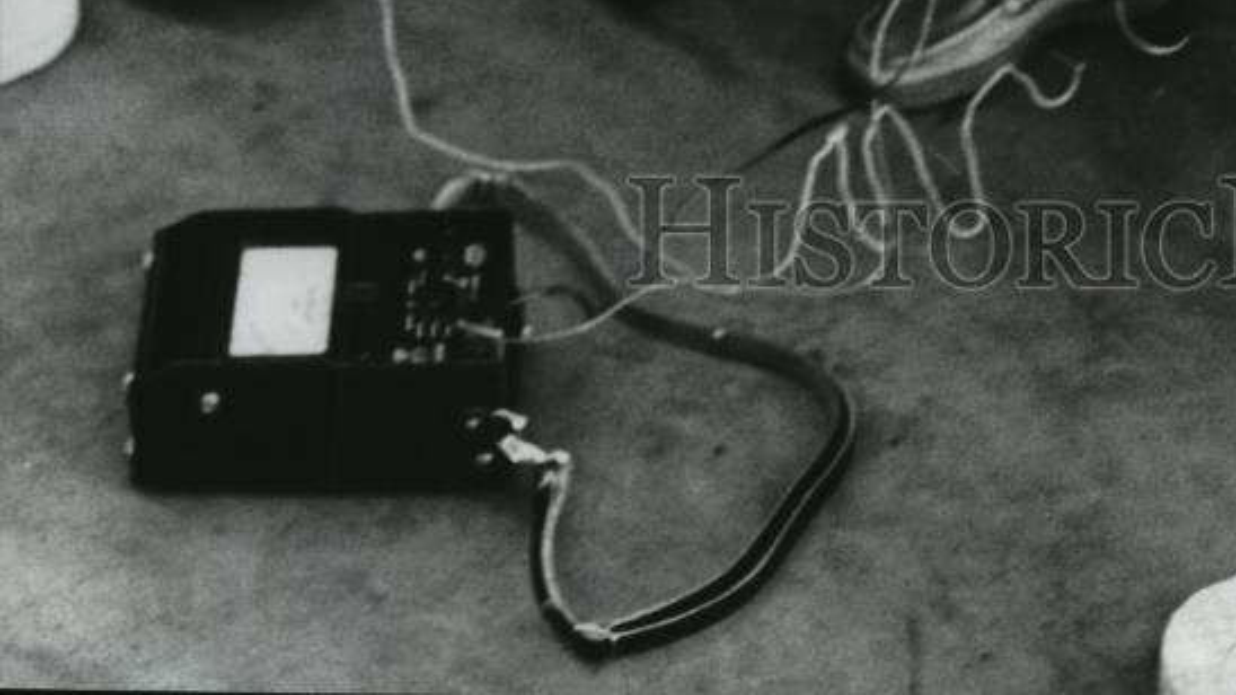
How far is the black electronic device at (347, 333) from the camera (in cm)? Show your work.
Opposite edges: (133, 350), (520, 350)
Actual size ~ 22.8 cm
Size in pixels = 520 - 133 = 387 px
Focal length ~ 6140 px
Distance = focal length * actual size / size in pixels = 6140 * 22.8 / 387 = 361.7 cm
